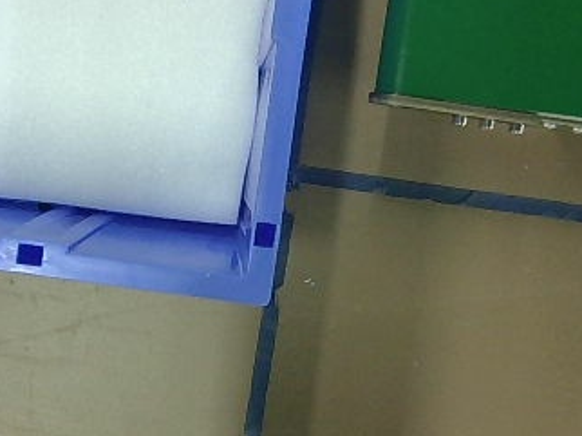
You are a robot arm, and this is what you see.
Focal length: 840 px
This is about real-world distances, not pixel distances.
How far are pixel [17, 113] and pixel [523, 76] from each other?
26.0 centimetres
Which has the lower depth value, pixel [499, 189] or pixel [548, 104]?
Pixel [548, 104]
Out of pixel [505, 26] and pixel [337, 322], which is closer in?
Pixel [505, 26]
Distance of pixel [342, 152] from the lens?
48.2 centimetres
